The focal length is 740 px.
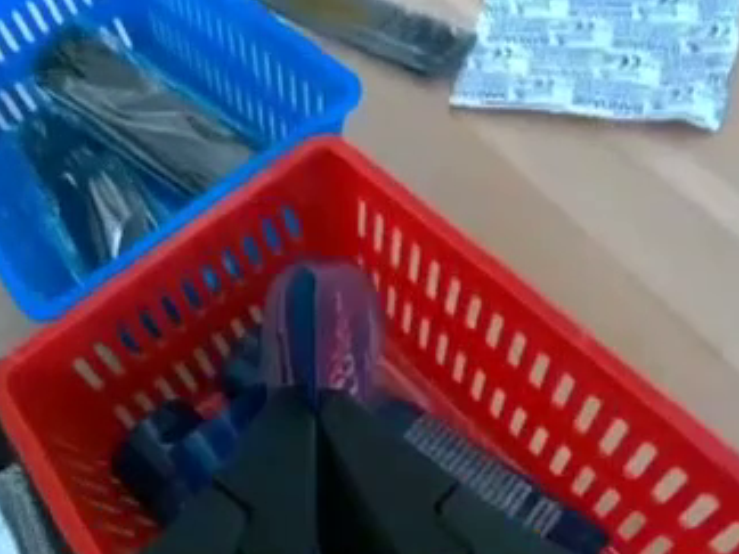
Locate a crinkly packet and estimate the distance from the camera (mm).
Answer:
[596,39], 295 mm

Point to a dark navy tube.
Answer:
(315, 336)

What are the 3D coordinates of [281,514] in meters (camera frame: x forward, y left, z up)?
(0.068, 0.008, -0.022)

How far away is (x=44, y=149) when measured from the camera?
0.278 meters

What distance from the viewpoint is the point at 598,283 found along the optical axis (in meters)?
0.240

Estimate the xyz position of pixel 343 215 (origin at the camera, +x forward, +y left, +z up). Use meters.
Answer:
(0.212, 0.008, 0.017)

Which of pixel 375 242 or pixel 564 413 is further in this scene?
pixel 375 242

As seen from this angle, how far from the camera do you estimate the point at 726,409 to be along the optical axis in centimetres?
21.6

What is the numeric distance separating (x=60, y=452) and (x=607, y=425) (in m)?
0.126

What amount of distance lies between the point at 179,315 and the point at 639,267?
14.1 cm

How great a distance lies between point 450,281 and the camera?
192 millimetres

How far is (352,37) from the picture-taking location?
30.8 centimetres

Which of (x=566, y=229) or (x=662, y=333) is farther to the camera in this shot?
(x=566, y=229)

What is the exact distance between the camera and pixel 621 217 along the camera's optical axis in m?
0.252

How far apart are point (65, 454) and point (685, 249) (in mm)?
191

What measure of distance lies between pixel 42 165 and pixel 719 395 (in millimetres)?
241

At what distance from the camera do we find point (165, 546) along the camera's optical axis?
0.061m

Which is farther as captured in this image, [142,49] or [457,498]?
[142,49]

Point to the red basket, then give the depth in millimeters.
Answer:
[614, 450], 174 millimeters

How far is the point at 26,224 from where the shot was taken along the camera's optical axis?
0.844 feet
